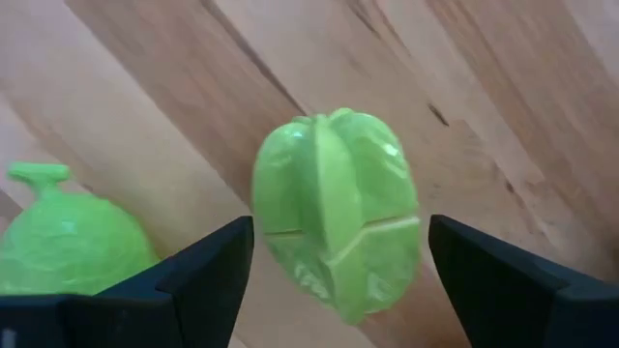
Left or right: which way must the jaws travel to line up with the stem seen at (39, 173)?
Left.
